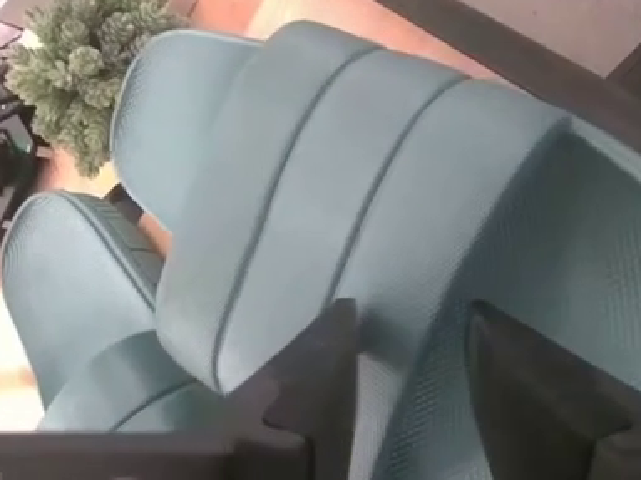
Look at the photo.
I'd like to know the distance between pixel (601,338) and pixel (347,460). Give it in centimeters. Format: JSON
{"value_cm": 5.7}
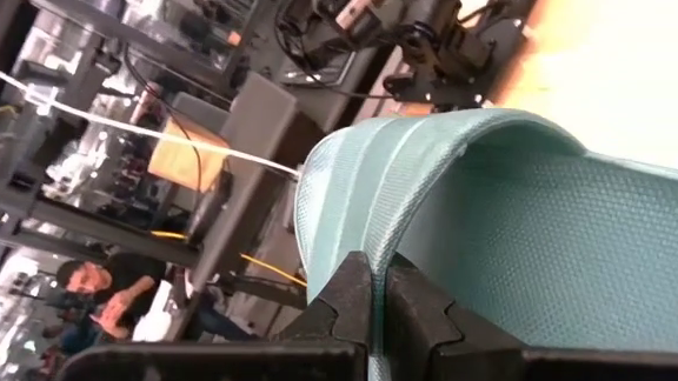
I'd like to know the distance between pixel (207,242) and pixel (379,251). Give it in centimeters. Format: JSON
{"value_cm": 81.0}
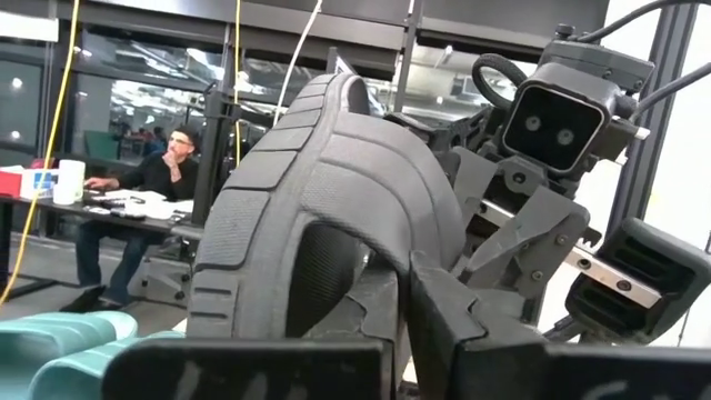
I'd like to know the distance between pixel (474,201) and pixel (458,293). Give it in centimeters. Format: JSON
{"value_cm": 13.1}
